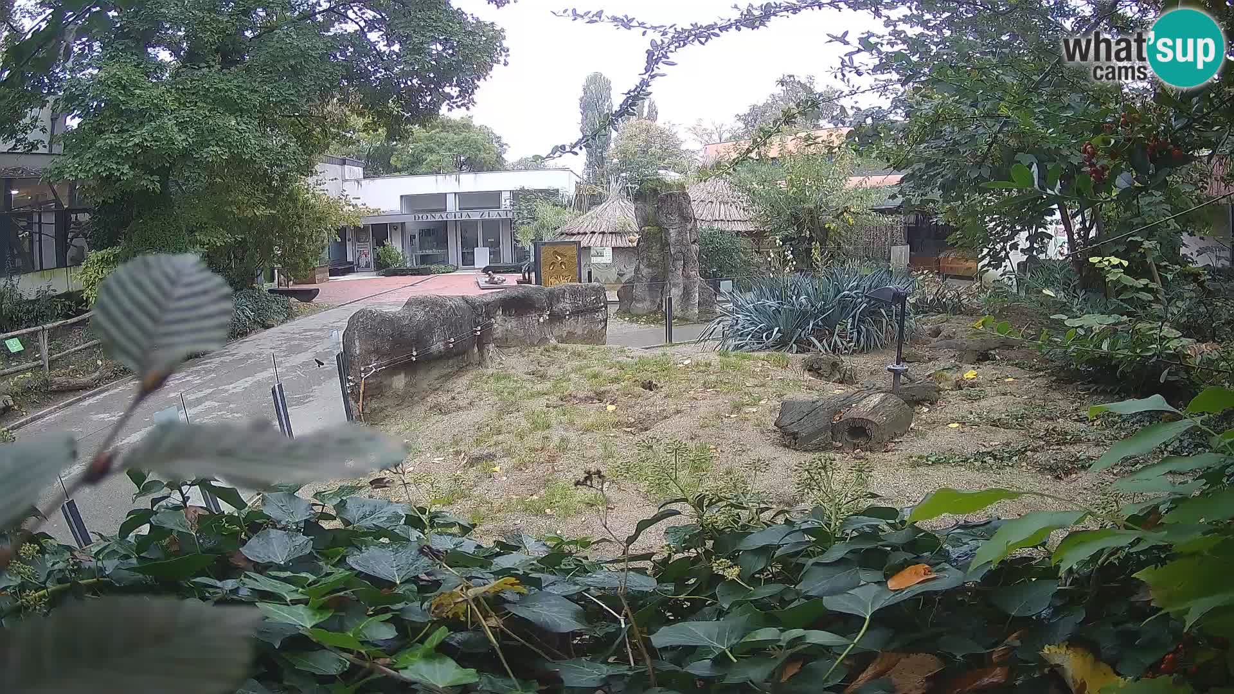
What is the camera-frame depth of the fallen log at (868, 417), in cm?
415.6
